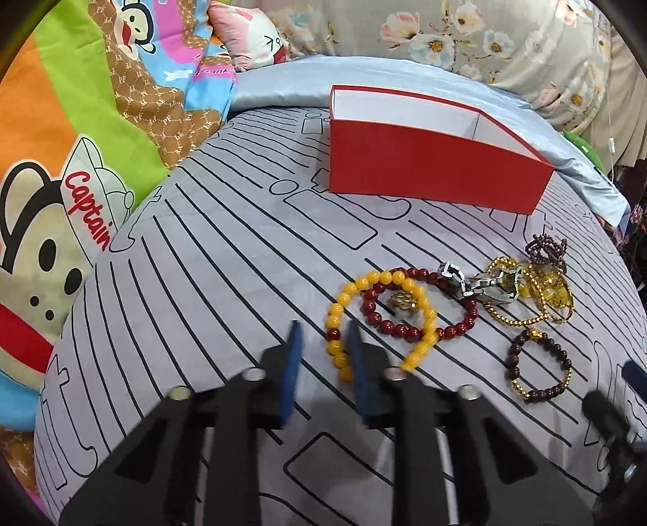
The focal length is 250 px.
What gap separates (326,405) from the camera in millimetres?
103

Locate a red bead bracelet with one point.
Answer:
(461,323)

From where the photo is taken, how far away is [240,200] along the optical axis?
0.649 ft

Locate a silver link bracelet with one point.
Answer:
(477, 283)

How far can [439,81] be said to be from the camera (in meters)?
0.67

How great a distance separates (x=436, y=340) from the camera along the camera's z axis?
120mm

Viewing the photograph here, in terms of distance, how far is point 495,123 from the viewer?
0.781 feet

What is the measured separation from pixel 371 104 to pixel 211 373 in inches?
13.79

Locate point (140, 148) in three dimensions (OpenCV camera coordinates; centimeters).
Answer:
(-23.1, -14.4, 22.5)

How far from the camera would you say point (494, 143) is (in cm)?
25.2

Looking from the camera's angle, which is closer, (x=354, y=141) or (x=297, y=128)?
(x=354, y=141)

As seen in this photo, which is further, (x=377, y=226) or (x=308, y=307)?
(x=377, y=226)

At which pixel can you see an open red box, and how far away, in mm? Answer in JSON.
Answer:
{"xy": [437, 170], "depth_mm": 178}

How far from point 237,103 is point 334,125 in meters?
0.33

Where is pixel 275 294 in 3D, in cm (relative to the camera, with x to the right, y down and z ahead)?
(-2.8, 1.9, 14.2)

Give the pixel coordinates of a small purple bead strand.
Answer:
(545, 247)

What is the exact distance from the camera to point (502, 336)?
0.398 ft

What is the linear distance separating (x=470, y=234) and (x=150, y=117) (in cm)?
44.9

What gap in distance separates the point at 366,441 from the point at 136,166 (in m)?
0.32

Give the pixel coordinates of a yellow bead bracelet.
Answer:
(420, 299)

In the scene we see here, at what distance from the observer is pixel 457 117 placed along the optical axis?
283 mm

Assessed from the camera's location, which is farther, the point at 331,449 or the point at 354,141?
the point at 354,141

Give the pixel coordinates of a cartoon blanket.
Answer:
(60,161)
